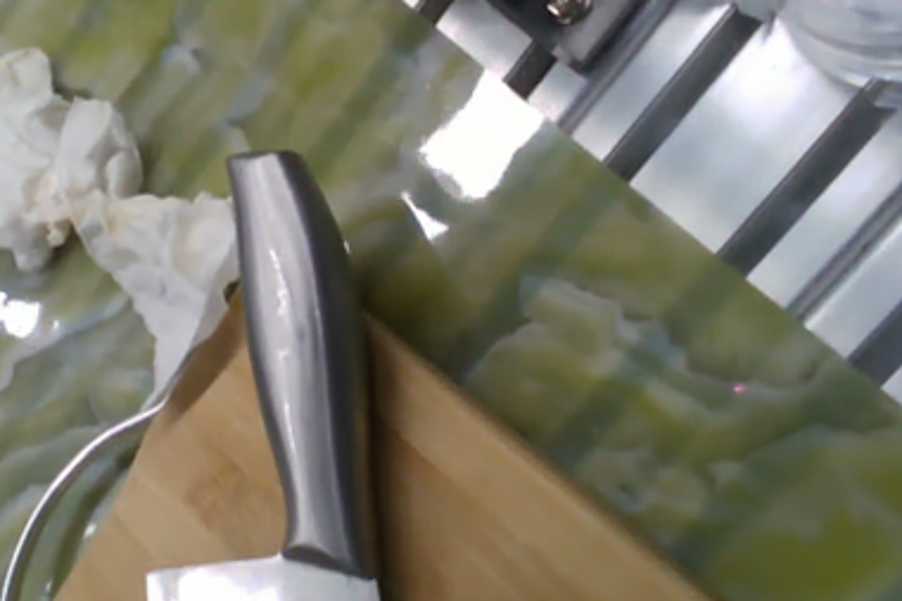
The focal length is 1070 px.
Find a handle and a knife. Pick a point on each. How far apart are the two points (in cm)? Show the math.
Handle: pixel (293, 255), depth: about 28.9 cm
Knife: pixel (297, 595), depth: about 28.2 cm
Difference across the image: about 9.0 cm
Depth difference = 28.9 - 28.2 = 0.7 cm
Straight-line distance = sqrt(difference across the image^2 + depth difference^2) = sqrt(9.0^2 + 0.7^2) = 9.0 cm
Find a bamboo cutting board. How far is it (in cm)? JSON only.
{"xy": [513, 561], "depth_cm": 26.7}
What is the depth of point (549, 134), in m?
0.294
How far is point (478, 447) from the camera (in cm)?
27.5
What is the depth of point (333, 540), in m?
0.276
